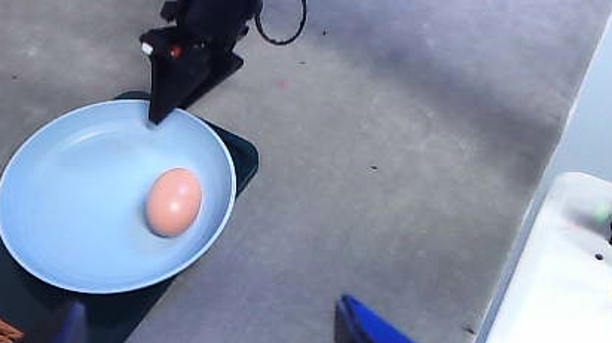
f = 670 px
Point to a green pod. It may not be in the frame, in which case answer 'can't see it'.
can't see it

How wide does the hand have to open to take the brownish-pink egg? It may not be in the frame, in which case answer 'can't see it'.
1.7 inches

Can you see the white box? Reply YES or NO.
YES

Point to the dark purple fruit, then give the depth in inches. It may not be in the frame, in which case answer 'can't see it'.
can't see it

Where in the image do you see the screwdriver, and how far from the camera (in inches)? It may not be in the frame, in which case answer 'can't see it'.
can't see it

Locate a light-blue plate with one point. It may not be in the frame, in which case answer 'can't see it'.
(76,223)

